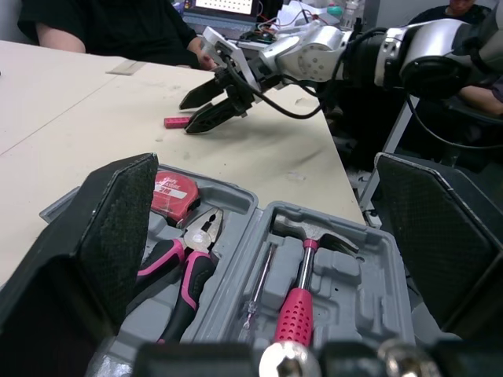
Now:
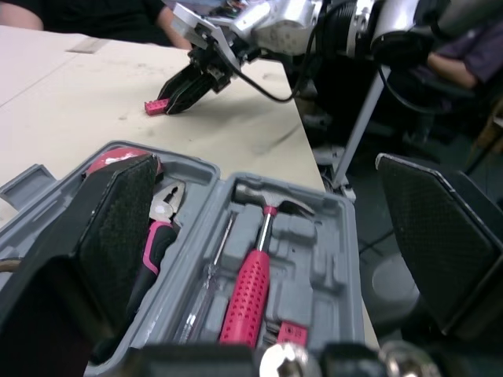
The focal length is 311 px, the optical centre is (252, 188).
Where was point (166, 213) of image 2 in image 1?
[204, 242]
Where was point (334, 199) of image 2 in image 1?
[377, 234]
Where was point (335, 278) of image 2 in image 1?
[384, 324]
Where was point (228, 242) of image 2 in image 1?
[268, 277]
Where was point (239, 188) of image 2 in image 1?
[278, 218]
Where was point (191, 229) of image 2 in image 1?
[230, 262]
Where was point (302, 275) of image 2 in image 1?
[347, 318]
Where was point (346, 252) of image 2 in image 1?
[395, 295]
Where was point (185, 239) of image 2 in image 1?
[225, 272]
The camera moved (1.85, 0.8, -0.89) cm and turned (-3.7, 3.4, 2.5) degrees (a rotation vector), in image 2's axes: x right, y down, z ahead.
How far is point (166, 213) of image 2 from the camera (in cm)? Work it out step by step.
In image 1: (204, 242)
Lens distortion: small
Corrected for the turn = (204, 242) rotated by (3.7, -3.4, -2.5) degrees = (187, 224)
Shift in x = 187 - 166 = 21 px
Pixels from centre = 187 - 252 = -65 px
Depth = (focal length * move right - pixels from centre * move ahead) / shift = (311 * 1.85 - (-65) * (-0.89)) / 21 = (575.35 - 57.85) / 21 = 517.5 / 21 = 24.6 cm
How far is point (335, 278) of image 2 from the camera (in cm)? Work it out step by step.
In image 1: (384, 324)
Lens distortion: small
Corrected for the turn = (384, 324) rotated by (3.7, -3.4, -2.5) degrees = (365, 293)
Shift in x = 365 - 335 = 30 px
Pixels from centre = 365 - 252 = 113 px
Depth = (focal length * move right - pixels from centre * move ahead) / shift = (311 * 1.85 - 113 * (-0.89)) / 30 = (575.35 - (-100.57)) / 30 = 675.92 / 30 = 22.5 cm
